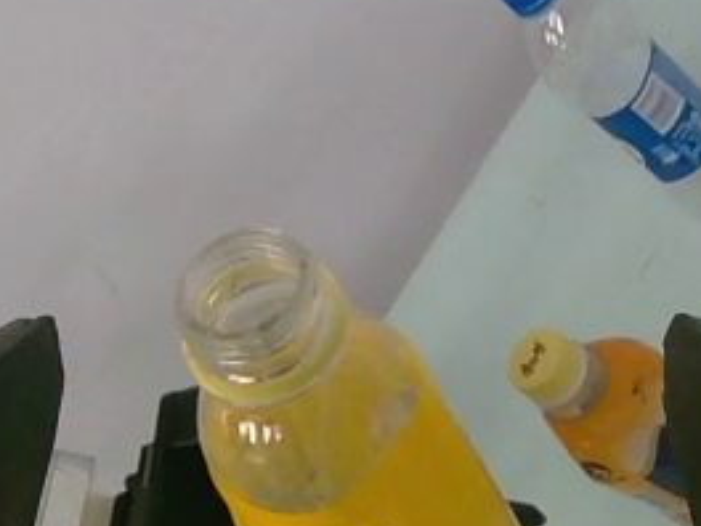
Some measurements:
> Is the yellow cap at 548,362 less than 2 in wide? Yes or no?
Yes.
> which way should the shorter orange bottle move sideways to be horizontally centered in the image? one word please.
Left.
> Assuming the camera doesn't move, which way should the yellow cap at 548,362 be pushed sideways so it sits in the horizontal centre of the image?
Left.
